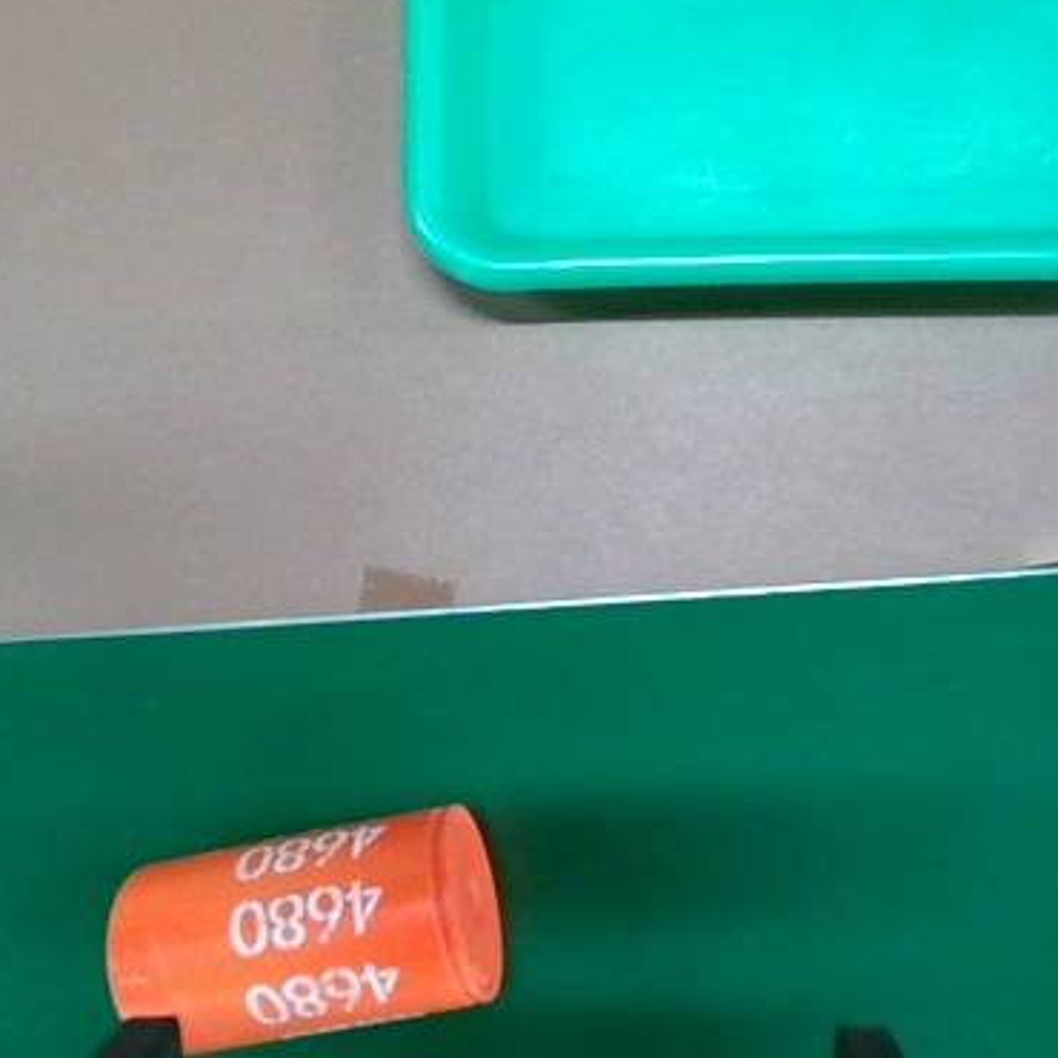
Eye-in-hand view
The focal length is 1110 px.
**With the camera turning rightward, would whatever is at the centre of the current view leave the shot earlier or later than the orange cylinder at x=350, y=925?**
later

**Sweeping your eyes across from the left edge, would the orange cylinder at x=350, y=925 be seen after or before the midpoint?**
before

